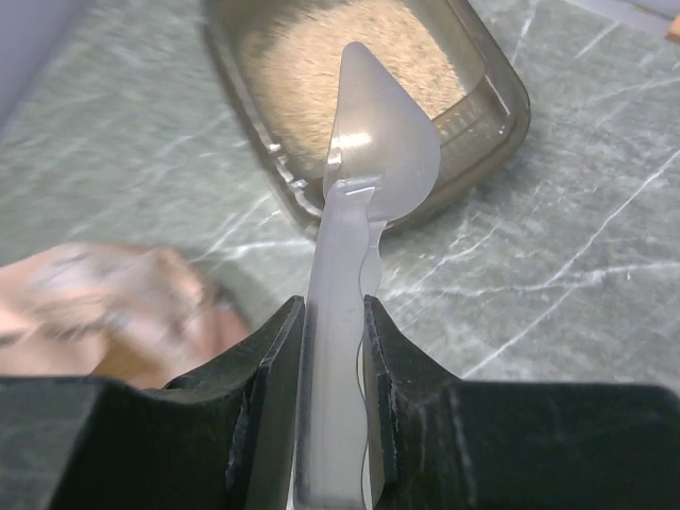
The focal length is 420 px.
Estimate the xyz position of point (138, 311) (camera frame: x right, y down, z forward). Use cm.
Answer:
(-17.3, 4.9, 34.3)

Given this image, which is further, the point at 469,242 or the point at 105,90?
the point at 105,90

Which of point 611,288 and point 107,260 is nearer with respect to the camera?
point 107,260

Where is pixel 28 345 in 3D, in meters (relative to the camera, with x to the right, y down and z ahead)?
(-0.210, 0.061, 0.271)

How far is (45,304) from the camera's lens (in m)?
0.316

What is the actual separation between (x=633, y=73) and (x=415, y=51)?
0.786 feet

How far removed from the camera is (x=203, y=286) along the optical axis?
0.412 m

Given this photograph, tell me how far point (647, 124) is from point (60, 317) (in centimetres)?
58.1

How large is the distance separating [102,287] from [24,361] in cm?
9.4

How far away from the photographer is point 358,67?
7.57 inches

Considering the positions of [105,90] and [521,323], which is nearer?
[521,323]

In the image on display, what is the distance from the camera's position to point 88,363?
0.932 feet

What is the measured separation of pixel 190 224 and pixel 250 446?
1.543 ft

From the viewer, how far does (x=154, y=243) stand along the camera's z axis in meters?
0.505

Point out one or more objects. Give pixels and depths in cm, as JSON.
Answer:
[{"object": "translucent white scoop", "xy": [361, 180], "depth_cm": 17.4}, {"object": "litter", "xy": [282, 53], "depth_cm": 51.2}]

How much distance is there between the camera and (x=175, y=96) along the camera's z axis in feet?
1.756

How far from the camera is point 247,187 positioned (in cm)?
49.8

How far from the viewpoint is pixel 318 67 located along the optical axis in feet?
1.616
